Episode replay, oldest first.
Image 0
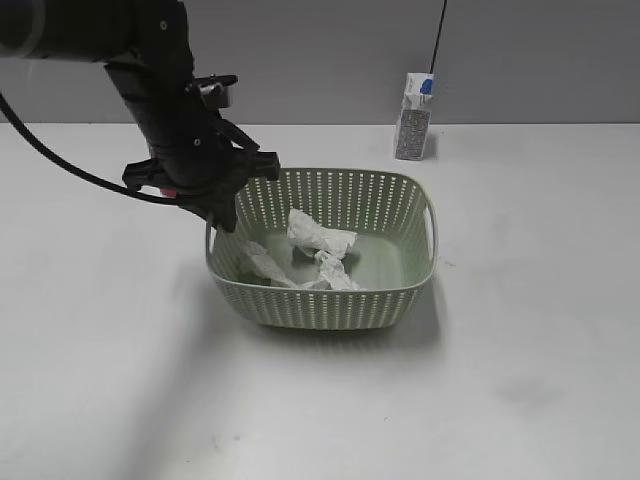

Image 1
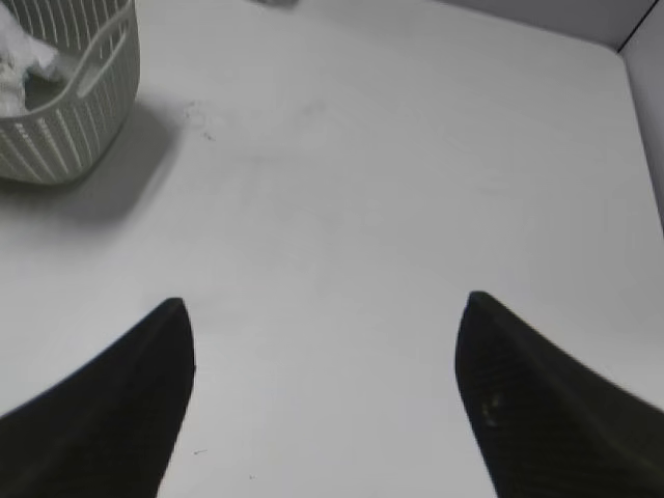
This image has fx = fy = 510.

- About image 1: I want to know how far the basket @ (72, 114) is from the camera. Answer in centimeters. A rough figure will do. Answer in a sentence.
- It's 34 centimeters away.
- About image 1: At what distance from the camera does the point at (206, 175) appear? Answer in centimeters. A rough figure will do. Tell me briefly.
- Roughly 44 centimeters from the viewpoint.
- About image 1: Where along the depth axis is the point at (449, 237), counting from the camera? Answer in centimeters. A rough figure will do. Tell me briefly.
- About 42 centimeters from the camera.
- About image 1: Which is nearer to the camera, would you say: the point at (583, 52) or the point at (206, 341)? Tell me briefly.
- Looks like the point at (206, 341).
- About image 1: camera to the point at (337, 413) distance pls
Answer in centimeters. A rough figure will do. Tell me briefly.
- Close to 33 centimeters.
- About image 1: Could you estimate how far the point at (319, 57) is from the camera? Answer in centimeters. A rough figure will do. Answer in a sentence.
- It's about 55 centimeters away.
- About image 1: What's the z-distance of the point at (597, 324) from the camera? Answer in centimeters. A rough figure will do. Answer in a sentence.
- That's 39 centimeters.
